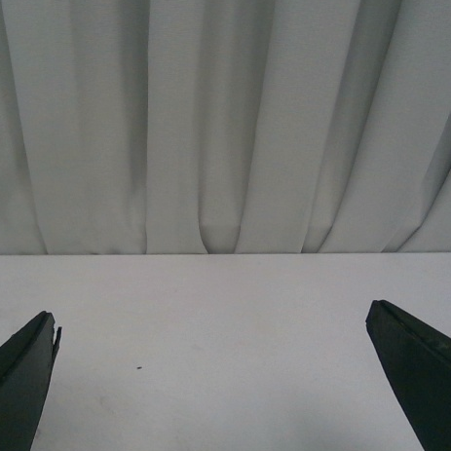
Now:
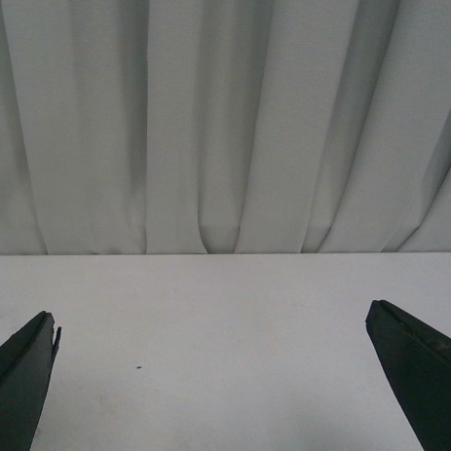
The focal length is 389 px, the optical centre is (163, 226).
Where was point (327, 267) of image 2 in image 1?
[328, 267]
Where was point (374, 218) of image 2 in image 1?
[375, 219]
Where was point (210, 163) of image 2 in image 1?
[211, 163]
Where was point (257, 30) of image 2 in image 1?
[258, 30]
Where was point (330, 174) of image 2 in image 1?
[331, 175]
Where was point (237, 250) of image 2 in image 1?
[237, 250]
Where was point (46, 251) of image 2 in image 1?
[46, 251]
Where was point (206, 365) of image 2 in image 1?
[206, 366]
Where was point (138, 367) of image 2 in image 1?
[139, 368]
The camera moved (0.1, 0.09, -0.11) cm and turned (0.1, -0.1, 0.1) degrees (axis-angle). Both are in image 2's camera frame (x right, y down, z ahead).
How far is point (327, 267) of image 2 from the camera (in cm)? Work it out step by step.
In image 1: (328, 267)
Lens distortion: small
With the camera's turn undone = (328, 267) rotated by (-0.1, 0.1, -0.1) degrees = (329, 267)
Parallax in x = 329 - 327 = 2 px, too small to triangulate
Depth ≈ 55.2 cm
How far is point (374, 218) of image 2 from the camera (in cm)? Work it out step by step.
In image 1: (375, 219)
Lens distortion: small
With the camera's turn undone = (375, 219) rotated by (-0.1, 0.1, -0.1) degrees = (376, 219)
Parallax in x = 376 - 374 = 2 px, too small to triangulate
Depth ≈ 52.1 cm
